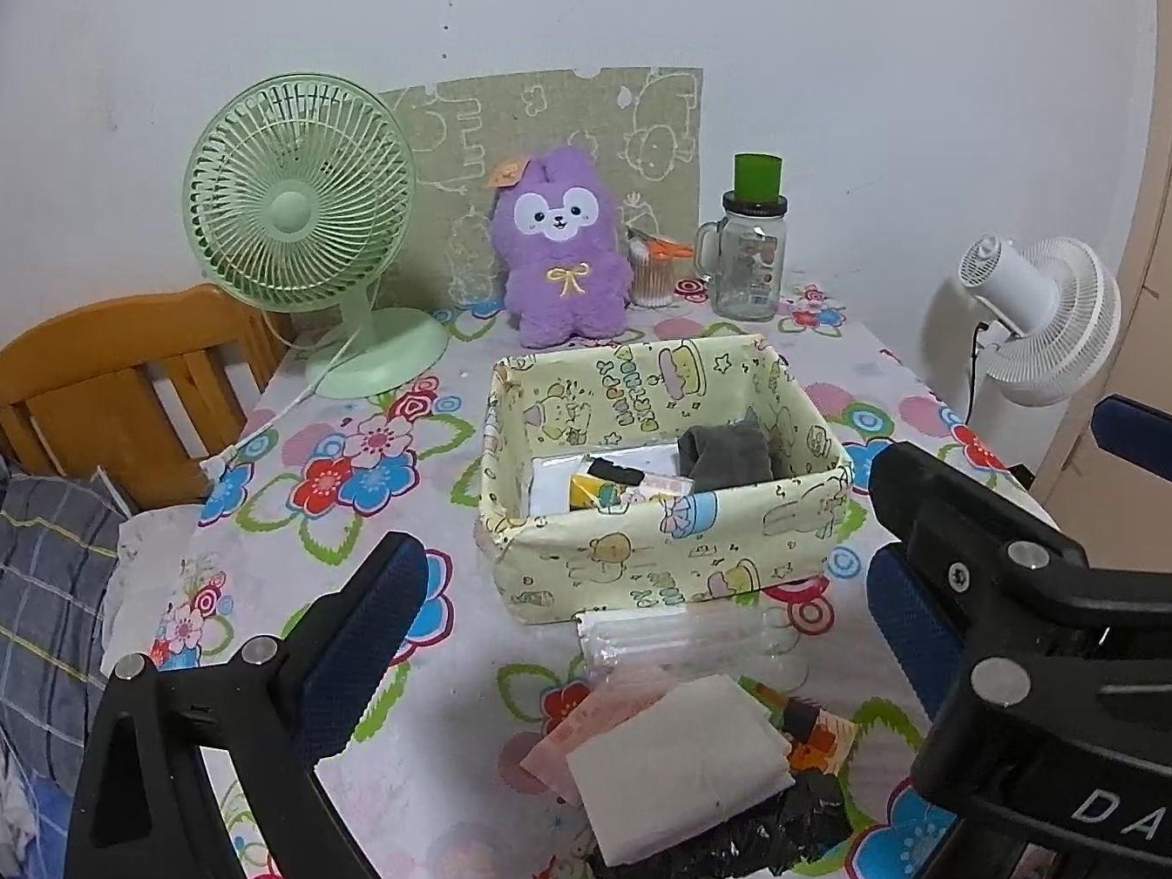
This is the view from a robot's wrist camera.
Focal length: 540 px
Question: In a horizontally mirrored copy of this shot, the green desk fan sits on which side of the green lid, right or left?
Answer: right

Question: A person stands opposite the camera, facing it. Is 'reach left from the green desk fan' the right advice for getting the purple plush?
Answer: yes

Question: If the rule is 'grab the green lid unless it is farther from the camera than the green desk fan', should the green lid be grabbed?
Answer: no

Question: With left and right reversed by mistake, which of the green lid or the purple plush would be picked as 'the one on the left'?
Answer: the green lid

